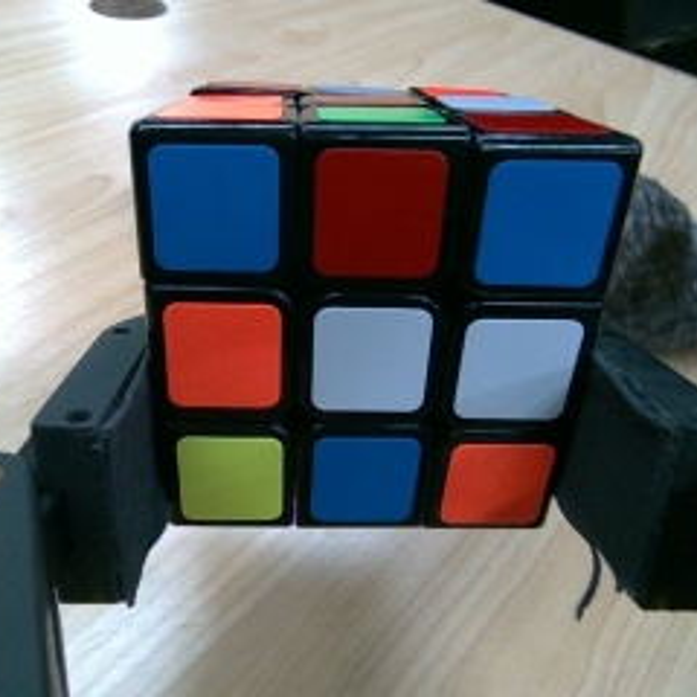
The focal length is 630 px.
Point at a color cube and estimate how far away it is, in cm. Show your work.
Position in the image: (378, 225)
Opposite edges: (150, 302), (600, 307)
Apparent span = sqrt((600 - 150)^2 + (307 - 302)^2) = 450 px
Actual span ≈ 5.7 cm
Depth = focal length * actual span / apparent span = 630 * 5.7 / 450 = 8.0 cm
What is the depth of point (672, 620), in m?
0.153
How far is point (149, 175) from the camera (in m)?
0.073
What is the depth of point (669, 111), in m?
0.375
